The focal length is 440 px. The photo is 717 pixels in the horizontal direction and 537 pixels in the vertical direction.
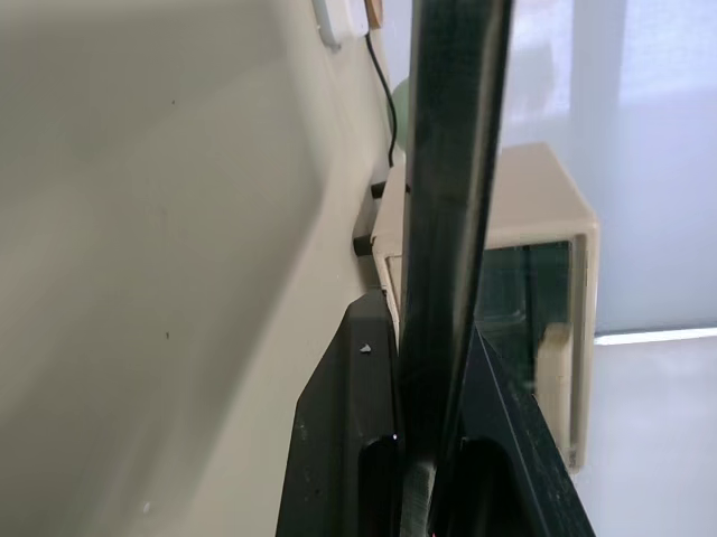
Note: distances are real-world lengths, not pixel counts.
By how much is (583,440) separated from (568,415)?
3.8 cm

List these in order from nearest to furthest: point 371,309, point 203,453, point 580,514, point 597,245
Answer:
point 580,514, point 371,309, point 203,453, point 597,245

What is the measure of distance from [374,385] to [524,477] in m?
0.023

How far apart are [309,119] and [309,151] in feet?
0.090

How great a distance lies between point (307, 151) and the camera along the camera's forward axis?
300mm

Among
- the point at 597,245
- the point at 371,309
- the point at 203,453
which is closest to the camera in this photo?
the point at 371,309

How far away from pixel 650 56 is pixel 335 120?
2.538 ft

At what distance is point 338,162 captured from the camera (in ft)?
1.226

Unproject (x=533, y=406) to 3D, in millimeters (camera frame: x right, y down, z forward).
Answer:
(27, 21, 66)

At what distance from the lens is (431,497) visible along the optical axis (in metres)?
0.066

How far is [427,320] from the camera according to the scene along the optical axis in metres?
0.058

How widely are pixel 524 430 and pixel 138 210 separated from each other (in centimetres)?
12.3

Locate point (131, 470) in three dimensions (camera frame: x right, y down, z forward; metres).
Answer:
(-0.062, 0.055, 0.121)

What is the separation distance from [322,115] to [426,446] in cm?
31.6

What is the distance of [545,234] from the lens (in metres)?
0.338

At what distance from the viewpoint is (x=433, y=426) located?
0.063 metres

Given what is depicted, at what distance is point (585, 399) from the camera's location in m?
0.408

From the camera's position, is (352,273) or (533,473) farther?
(352,273)

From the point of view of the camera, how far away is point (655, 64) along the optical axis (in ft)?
2.715

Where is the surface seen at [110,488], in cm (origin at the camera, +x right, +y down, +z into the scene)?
(-6.5, 5.7, 11.4)

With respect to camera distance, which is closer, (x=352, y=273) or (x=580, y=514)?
(x=580, y=514)

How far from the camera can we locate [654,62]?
82.6cm

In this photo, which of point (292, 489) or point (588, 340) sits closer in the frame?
point (292, 489)
